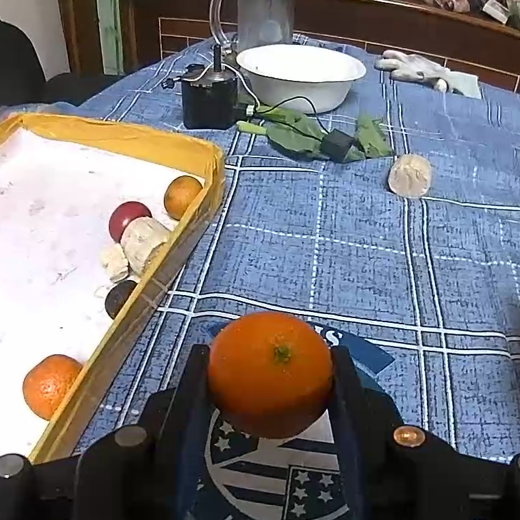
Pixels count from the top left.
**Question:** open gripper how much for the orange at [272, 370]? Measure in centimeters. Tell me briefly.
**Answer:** Just about 3.1 cm.

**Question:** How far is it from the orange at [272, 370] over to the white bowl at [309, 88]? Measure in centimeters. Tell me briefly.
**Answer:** That's roughly 37.7 cm.

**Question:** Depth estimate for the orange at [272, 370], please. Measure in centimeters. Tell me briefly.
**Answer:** Close to 9.7 cm.

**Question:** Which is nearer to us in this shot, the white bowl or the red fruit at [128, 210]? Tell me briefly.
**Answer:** the red fruit

